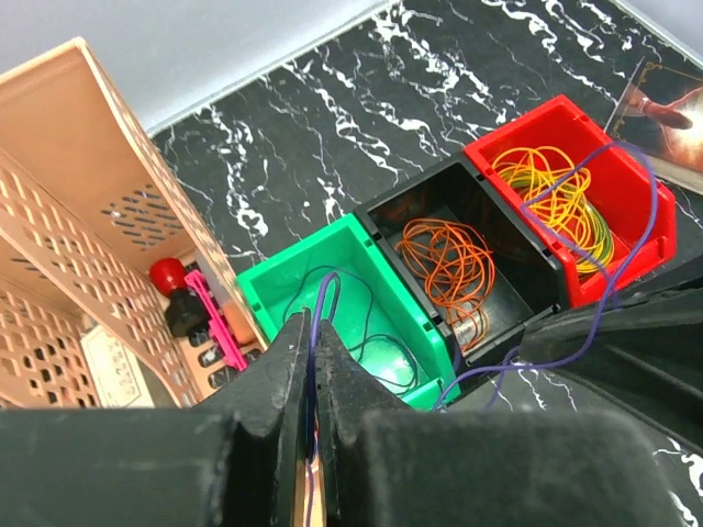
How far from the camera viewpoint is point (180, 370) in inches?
16.61

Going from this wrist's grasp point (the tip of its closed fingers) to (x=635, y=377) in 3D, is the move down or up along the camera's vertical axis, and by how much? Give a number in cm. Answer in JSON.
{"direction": "down", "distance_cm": 2.6}

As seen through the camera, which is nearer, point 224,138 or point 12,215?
point 12,215

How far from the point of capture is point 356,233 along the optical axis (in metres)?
0.423

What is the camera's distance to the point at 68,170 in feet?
1.056

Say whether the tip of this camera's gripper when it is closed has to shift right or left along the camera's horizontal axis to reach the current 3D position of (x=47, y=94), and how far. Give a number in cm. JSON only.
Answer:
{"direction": "left", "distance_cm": 16.9}

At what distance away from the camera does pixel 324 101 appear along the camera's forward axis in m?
0.582

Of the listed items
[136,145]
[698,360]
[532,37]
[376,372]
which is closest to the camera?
[698,360]

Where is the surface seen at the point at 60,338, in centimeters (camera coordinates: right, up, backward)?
(-26.2, -6.8, -40.7)

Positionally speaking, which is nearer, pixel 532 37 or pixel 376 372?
pixel 376 372

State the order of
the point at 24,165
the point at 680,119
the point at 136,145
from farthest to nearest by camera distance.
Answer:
the point at 680,119
the point at 24,165
the point at 136,145

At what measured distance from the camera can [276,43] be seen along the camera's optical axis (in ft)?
1.976

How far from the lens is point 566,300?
42.2cm

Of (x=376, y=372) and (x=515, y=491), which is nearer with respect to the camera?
(x=515, y=491)

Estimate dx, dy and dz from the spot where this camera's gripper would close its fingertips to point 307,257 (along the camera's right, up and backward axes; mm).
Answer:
(-28, 25, -283)

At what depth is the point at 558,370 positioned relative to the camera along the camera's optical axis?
21.3cm

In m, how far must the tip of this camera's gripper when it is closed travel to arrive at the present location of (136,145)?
0.160

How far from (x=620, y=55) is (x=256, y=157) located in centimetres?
45.3

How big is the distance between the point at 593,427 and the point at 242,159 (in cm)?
55.6

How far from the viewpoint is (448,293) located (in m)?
0.472

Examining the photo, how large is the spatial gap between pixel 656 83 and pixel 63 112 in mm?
604

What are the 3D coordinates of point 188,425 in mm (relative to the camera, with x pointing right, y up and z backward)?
(-11, -11, -32)

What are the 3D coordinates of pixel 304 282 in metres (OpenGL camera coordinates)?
(-0.048, -0.019, -0.475)

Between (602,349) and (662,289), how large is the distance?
32mm

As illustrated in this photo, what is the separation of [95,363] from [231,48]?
0.400m

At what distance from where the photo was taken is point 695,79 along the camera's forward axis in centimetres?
56.3

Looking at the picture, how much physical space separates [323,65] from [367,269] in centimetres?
30.7
